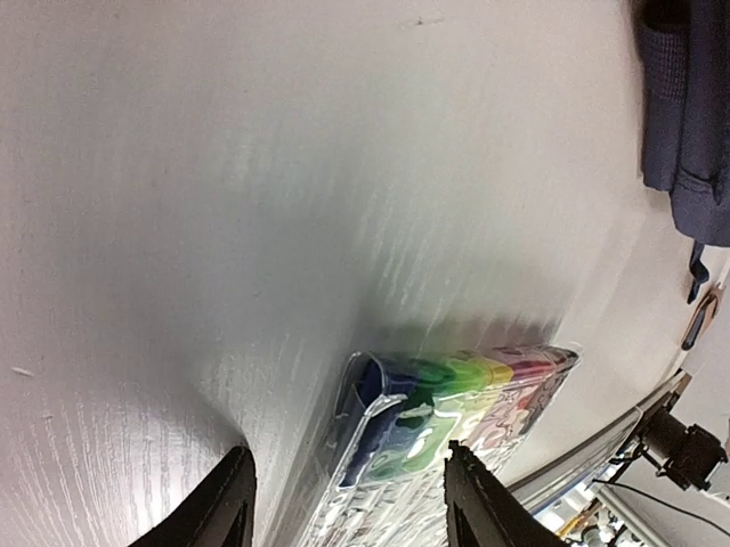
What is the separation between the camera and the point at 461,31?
0.070 meters

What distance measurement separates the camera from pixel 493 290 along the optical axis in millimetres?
113

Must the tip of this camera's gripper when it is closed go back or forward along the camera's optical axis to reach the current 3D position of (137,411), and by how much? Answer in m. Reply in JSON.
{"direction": "back", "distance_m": 0.019}

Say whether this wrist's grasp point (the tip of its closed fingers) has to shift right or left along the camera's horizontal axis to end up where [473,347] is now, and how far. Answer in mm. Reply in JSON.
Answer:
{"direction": "right", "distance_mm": 39}

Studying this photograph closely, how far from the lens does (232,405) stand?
3.40 inches

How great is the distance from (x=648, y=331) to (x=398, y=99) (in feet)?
0.989

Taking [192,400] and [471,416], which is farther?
[471,416]

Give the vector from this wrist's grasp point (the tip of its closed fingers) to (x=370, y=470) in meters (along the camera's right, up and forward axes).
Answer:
(0.004, -0.008, 0.010)

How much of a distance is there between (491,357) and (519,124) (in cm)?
7.2

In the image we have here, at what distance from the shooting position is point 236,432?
0.091 metres

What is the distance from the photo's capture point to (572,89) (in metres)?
0.093

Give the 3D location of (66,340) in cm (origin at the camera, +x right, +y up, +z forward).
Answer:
(-5.6, -1.4, 6.1)

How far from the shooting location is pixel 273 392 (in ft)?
0.297

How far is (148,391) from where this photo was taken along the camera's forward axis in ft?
0.243

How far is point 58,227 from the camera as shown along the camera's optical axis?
0.053m

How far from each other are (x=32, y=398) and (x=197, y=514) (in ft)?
0.146

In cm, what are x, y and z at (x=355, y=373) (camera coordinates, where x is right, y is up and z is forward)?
(0.0, -2.8, 10.0)

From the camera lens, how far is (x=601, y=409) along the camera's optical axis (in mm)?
278

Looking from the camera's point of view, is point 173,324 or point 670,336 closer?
point 173,324

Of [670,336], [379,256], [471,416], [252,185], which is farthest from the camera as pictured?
[670,336]

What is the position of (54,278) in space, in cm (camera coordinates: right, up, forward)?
(-5.4, -0.2, 5.5)

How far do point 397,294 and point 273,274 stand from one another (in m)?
0.033

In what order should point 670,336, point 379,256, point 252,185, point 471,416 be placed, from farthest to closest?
point 670,336 > point 471,416 > point 379,256 > point 252,185

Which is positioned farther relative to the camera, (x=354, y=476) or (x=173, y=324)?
(x=354, y=476)

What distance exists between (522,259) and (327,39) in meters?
0.087

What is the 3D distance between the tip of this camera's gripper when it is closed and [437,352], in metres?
0.041

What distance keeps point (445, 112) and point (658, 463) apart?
2.070 feet
